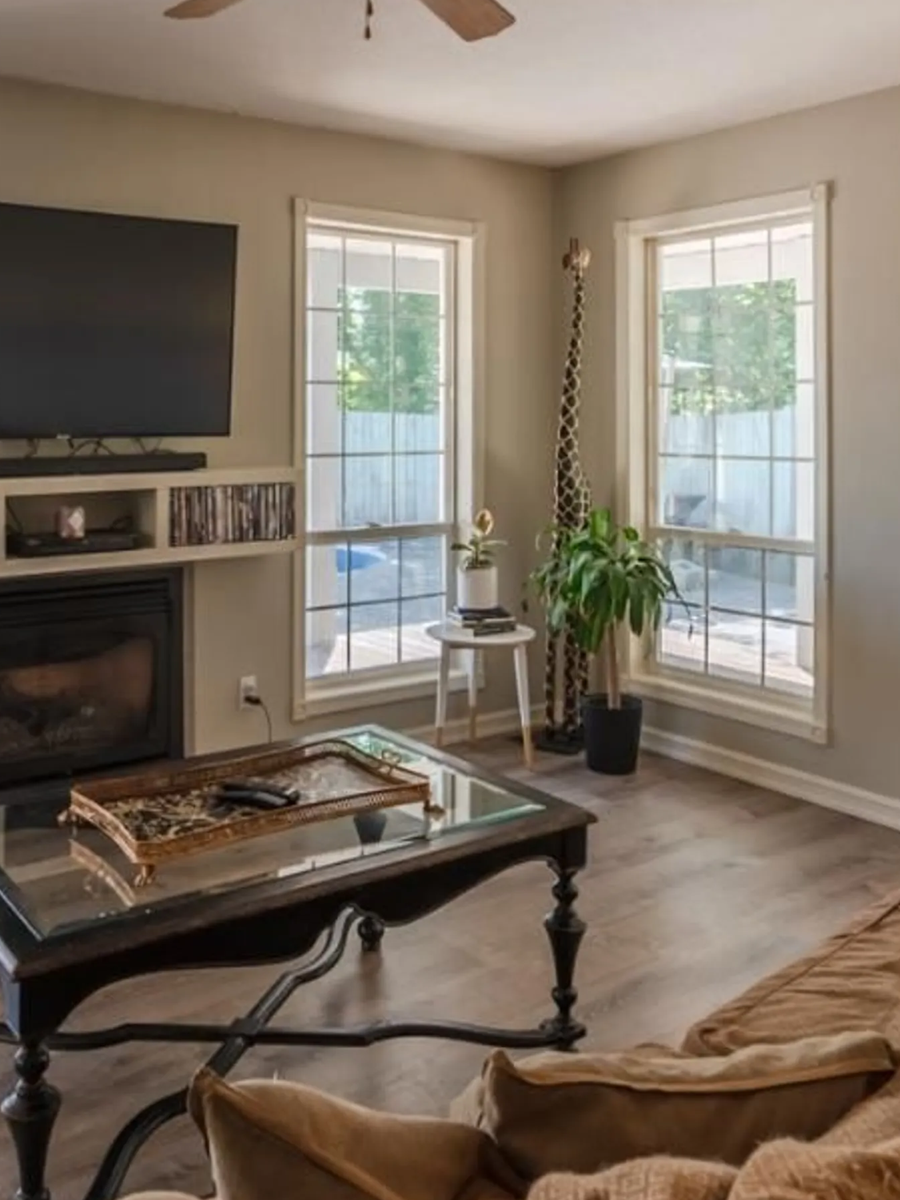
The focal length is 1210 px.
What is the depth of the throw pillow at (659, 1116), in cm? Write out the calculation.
Edges: (472, 1097), (896, 1072)
Real size ≈ 37.9 cm
Apparent size = √((896 − 472)² + (1097 − 1072)²) = 425 px
Depth = focal length × real size ÷ apparent size = 1210 × 37.9 ÷ 425 = 107.9 cm
